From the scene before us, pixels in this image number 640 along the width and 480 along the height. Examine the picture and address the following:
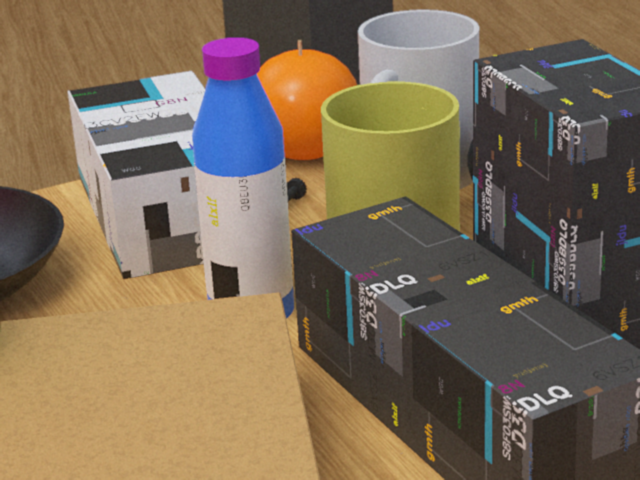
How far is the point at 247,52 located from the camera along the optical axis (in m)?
0.757

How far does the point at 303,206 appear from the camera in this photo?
0.957m

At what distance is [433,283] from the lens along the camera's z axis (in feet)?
2.305

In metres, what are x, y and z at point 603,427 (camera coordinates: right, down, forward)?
(0.122, 0.081, 0.621)

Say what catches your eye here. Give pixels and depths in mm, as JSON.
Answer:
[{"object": "mug", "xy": [392, 154], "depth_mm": 819}, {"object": "bottle", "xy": [241, 179], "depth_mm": 774}]

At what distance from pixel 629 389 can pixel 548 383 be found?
0.115 ft

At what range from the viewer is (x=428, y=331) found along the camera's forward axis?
662 millimetres

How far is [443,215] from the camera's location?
0.850m

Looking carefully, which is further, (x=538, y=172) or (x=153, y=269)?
(x=153, y=269)

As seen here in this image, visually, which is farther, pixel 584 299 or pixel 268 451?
pixel 584 299

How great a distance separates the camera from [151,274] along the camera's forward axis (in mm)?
882

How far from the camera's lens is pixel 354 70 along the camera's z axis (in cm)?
225.1

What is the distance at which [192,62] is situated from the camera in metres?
3.380

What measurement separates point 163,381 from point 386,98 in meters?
0.289

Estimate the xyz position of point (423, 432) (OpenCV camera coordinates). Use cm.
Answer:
(4.9, 9.2, 68.9)

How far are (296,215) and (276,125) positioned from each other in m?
0.172

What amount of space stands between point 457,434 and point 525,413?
0.064 m

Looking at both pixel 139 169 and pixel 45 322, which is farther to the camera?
pixel 139 169
